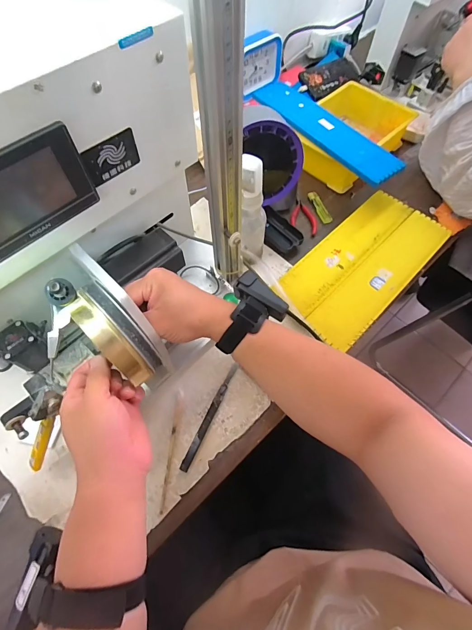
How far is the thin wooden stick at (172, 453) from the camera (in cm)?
44.2
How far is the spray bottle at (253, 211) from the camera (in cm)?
49.0
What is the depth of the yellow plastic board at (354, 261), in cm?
57.6
